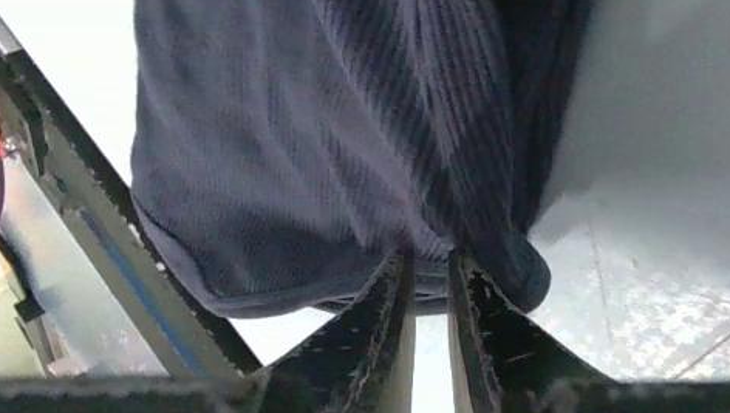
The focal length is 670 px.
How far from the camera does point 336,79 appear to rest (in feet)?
0.526

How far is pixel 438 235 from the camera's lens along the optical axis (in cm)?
14.3

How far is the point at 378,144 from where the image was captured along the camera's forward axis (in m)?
0.157

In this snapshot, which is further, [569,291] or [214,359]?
[214,359]

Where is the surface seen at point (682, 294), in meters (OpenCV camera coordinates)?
(0.060, 0.017, 0.121)

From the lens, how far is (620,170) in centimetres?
12.0

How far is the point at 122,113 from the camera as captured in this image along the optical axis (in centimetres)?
31.9

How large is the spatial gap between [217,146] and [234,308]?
0.187ft

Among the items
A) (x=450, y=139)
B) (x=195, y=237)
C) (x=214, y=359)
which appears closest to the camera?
(x=450, y=139)

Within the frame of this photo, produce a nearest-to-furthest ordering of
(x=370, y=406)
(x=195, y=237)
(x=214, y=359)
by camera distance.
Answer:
(x=370, y=406)
(x=195, y=237)
(x=214, y=359)

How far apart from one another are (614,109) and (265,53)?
9.5cm

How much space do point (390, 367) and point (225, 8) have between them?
13.1cm

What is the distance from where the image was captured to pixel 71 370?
0.854m

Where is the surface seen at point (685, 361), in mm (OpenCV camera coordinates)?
(64, 31, 128)

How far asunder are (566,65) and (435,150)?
0.102ft

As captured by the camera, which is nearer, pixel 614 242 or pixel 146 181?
pixel 614 242

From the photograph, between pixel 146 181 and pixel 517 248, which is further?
pixel 146 181

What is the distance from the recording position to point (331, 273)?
20.2 centimetres

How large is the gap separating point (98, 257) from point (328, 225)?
32.1 centimetres

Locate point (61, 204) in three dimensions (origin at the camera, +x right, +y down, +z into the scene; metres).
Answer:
(-0.204, -0.002, 0.471)

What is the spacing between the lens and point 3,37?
17.16 inches

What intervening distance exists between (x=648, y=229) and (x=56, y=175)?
428 mm

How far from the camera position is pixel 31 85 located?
1.400ft
